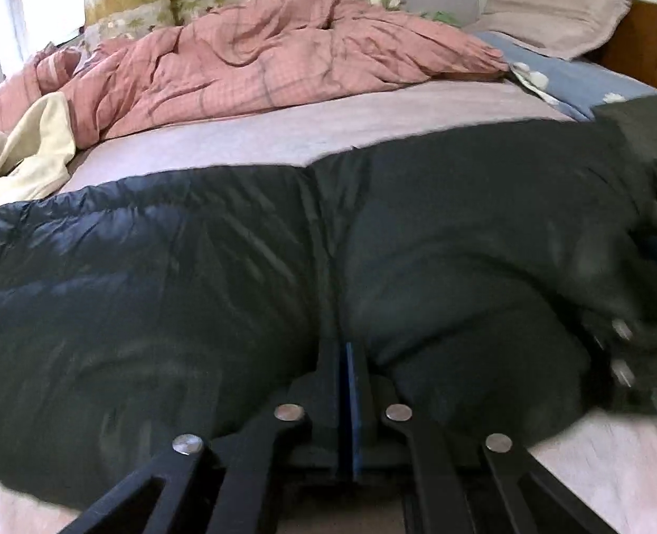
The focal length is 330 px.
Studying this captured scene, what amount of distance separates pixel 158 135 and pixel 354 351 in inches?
21.20

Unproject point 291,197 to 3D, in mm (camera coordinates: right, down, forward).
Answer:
(-18, -34, 155)

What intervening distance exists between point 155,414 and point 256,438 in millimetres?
53

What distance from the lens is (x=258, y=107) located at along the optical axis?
45.8cm

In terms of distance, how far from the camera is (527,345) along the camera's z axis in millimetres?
106

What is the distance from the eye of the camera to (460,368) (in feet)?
0.34

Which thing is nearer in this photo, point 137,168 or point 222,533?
point 222,533

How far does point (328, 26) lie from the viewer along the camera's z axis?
58.5cm

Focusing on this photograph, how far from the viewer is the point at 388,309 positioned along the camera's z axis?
123mm

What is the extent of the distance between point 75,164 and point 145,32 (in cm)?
67.5

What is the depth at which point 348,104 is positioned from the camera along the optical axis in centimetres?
44.4

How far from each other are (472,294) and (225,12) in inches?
30.42

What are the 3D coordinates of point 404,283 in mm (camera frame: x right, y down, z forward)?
(31, 7, 128)

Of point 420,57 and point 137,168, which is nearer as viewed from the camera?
point 137,168

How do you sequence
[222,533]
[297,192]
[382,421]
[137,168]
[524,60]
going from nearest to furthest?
[222,533] → [382,421] → [297,192] → [137,168] → [524,60]

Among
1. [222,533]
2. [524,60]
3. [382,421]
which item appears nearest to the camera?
[222,533]

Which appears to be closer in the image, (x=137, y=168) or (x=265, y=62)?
(x=137, y=168)

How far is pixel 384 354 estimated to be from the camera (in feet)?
0.38

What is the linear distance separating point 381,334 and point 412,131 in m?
0.32

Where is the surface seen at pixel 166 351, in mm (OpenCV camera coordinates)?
(-60, 31, 107)

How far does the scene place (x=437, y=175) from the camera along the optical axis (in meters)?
0.15

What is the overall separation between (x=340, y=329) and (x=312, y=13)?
74.0 centimetres

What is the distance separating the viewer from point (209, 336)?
0.11 meters
